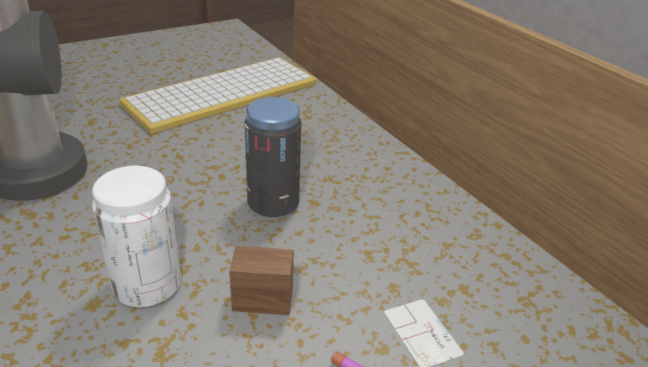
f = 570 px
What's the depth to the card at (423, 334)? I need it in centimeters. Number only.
63
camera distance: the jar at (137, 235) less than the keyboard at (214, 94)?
yes
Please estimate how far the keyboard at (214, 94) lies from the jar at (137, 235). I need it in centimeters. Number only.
52
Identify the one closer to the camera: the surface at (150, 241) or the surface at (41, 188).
surface at (150, 241)
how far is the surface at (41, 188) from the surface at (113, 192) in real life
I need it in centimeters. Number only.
28
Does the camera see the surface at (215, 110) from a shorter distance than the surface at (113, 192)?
no
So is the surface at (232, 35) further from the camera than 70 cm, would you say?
yes
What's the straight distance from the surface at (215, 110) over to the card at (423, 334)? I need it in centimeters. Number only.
58
